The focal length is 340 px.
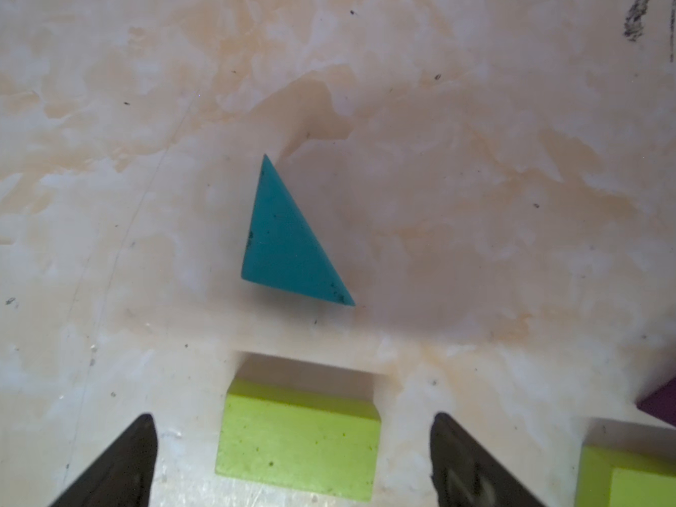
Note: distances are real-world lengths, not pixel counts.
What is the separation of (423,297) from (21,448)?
0.596ft

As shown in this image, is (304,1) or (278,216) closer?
(278,216)

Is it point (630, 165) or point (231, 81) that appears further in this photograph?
point (630, 165)

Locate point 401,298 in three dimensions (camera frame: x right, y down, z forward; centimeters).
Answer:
(2.5, 1.7, 14.9)

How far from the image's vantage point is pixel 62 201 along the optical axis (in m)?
0.130

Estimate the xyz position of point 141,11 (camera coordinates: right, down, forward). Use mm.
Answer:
(-85, -98, 134)

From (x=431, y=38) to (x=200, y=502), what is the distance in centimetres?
20.8

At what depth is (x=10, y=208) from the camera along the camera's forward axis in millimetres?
127

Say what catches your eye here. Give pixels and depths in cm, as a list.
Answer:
- teal wedge (285, 239): 11.4 cm
- loose lime brick (299, 439): 12.9 cm

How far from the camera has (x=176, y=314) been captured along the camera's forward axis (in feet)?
0.449

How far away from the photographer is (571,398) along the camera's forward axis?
159 millimetres

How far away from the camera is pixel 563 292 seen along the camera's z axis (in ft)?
0.520

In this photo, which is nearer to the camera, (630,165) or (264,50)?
(264,50)

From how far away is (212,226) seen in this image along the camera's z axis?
139mm

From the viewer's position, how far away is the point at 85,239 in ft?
0.430

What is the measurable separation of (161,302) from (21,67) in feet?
0.372

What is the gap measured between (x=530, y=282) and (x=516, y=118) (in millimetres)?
65

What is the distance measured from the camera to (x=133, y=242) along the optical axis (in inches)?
5.27
